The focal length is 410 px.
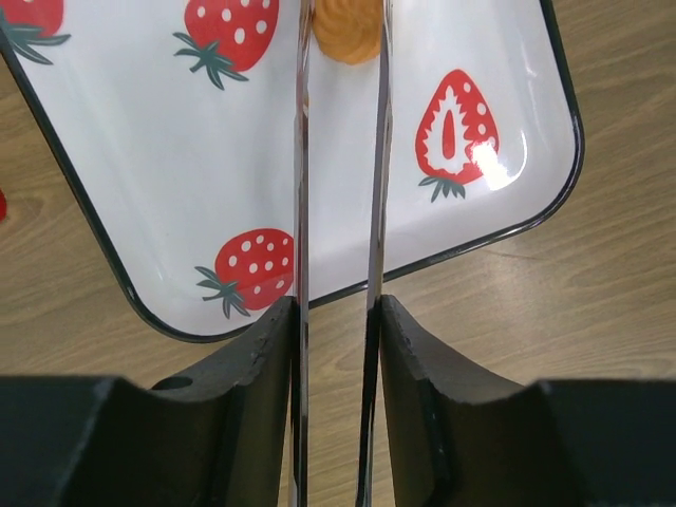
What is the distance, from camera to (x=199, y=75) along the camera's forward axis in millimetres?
222

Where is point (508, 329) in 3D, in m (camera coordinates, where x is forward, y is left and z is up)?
(0.258, -0.105, -0.045)

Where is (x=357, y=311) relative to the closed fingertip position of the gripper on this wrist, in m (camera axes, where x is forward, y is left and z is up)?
(0.106, -0.012, -0.016)

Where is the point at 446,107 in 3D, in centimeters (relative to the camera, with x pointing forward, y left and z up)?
(22.5, -5.7, 8.2)

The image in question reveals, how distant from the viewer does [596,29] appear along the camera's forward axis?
219 millimetres

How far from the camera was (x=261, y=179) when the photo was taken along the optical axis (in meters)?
0.234

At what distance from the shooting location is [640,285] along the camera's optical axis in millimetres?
251

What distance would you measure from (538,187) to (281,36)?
0.161 m

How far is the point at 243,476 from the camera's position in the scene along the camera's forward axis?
73 mm

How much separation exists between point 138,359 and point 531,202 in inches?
10.09

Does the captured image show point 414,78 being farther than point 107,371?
No

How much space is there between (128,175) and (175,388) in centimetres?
19.9

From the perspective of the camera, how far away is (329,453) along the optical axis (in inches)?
10.93

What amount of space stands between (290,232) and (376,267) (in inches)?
2.11

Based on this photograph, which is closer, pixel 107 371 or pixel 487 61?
pixel 487 61

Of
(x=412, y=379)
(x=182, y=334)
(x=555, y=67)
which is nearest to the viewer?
(x=412, y=379)

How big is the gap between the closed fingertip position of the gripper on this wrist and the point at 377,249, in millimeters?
90

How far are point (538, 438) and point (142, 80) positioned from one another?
0.251 metres

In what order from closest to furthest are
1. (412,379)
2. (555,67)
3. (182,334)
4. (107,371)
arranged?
(412,379) < (555,67) < (182,334) < (107,371)

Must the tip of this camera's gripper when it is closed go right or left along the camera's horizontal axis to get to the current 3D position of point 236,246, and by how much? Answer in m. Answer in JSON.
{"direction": "left", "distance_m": 0.060}

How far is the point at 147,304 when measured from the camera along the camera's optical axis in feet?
0.782

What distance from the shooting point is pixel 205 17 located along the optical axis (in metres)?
0.216

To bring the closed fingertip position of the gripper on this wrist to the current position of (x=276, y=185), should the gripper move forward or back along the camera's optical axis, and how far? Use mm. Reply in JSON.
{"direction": "forward", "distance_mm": 85}

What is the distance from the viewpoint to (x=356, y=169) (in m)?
0.232

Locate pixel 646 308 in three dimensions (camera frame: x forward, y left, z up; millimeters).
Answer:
(255, -190, -33)

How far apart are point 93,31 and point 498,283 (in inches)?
10.52

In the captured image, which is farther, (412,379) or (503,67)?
(503,67)
